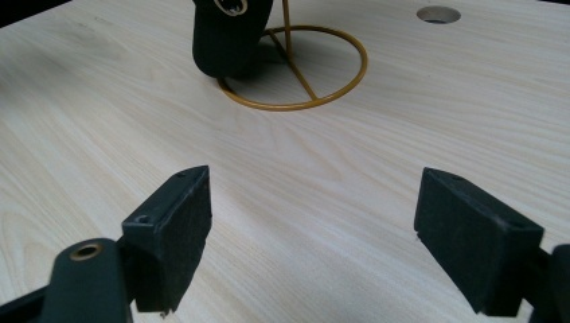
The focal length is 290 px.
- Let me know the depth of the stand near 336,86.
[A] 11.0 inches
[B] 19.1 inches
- A
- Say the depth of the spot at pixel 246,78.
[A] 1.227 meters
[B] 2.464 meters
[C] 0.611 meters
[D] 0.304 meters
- D
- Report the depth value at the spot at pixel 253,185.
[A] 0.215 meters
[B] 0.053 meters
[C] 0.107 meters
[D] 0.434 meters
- A
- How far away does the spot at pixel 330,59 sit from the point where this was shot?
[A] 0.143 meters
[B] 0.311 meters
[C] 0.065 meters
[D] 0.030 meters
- B
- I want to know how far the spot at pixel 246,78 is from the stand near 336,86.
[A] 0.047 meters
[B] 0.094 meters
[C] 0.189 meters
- B
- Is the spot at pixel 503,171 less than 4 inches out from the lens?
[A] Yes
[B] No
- B
